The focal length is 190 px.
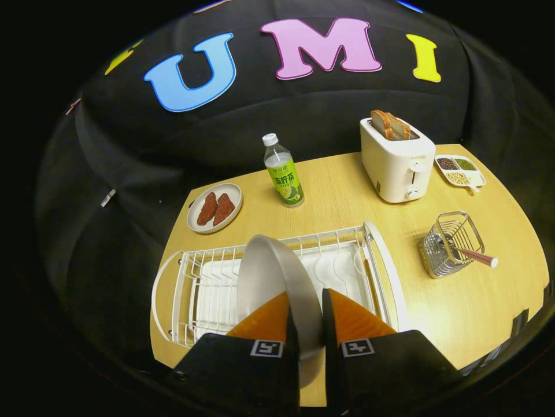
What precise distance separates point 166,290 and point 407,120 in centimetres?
102.3

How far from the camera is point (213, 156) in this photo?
25.16 inches

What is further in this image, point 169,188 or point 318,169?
point 169,188

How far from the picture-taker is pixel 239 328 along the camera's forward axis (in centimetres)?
8.4

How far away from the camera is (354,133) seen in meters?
0.582

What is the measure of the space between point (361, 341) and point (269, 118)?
62.7 centimetres

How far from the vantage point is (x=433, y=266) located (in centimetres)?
22.8

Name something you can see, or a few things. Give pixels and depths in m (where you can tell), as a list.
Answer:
- wire basket (450, 244)
- small divided dish (459, 171): 0.350 m
- plate (270, 274)
- spoon (476, 256)
- white toaster (398, 165): 0.298 m
- wooden bench (458, 300): 0.172 m

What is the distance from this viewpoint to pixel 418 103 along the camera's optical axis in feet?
1.493

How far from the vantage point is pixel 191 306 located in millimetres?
340

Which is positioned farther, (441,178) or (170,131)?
(170,131)

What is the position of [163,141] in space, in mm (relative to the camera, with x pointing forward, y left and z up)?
(563, 435, 279)

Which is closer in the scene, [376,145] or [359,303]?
[359,303]

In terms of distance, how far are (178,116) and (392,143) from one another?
631mm

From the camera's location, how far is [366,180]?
1.551ft

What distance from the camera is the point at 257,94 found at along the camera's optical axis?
0.474m

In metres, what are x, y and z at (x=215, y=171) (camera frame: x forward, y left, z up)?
(0.689, 0.242, 0.162)

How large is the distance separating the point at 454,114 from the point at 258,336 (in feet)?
3.383
